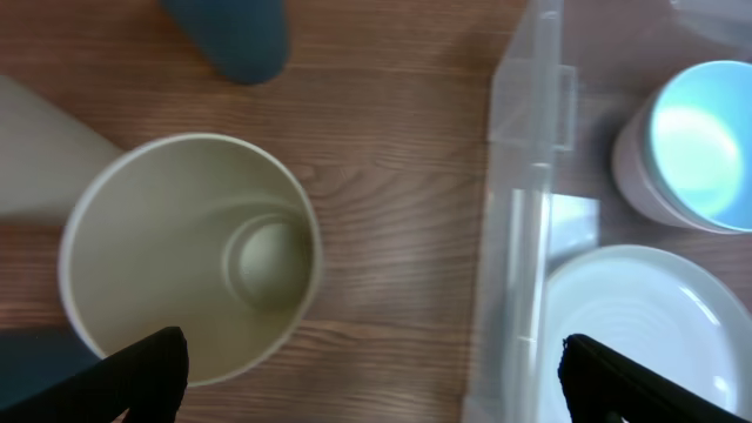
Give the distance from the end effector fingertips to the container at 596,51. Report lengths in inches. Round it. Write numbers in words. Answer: twelve inches
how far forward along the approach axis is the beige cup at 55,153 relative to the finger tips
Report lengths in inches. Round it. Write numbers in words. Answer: five inches
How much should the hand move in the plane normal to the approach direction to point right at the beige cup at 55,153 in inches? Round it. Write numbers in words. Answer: seven inches left, zero inches up
